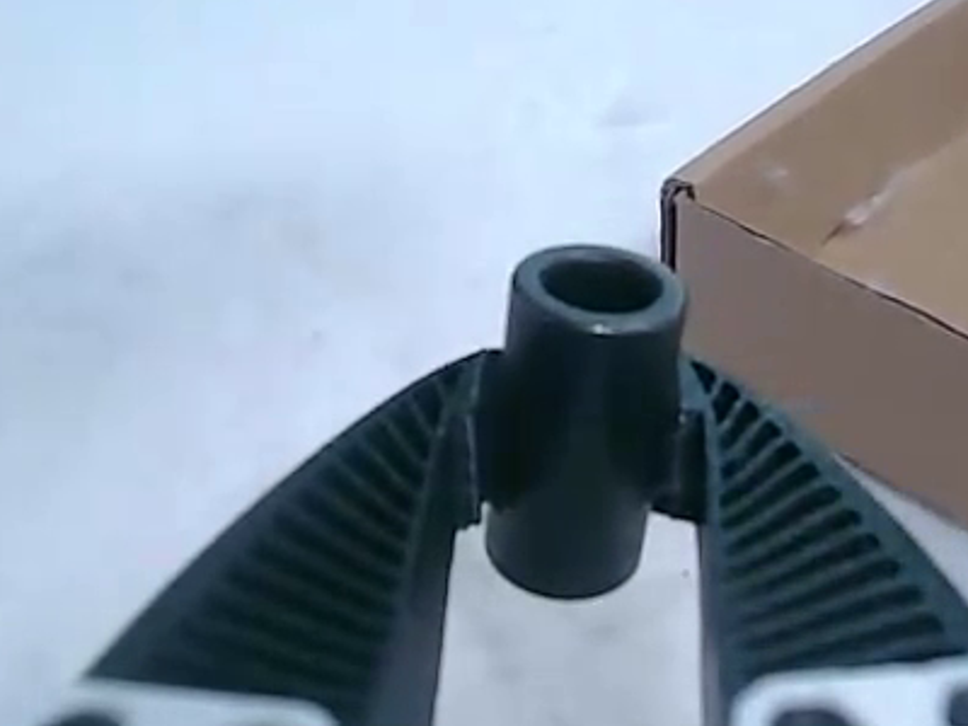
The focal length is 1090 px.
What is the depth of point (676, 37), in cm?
35.1
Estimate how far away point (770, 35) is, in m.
0.351
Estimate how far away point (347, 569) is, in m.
0.091
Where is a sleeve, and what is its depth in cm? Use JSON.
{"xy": [589, 366], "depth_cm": 11.4}
